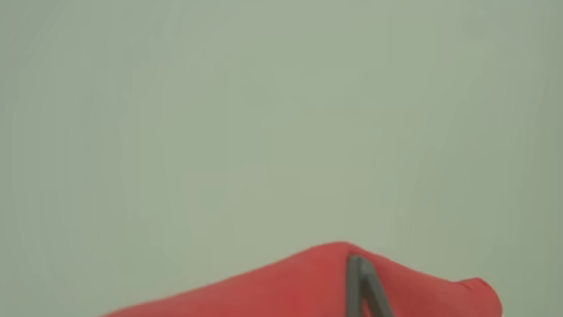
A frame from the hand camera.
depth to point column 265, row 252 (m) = 0.50
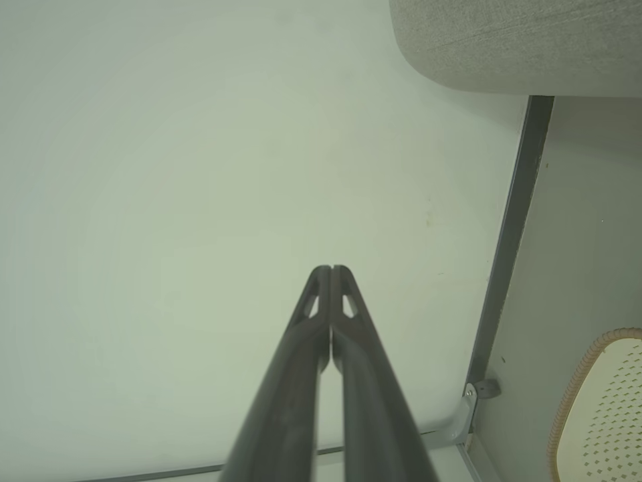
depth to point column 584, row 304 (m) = 0.52
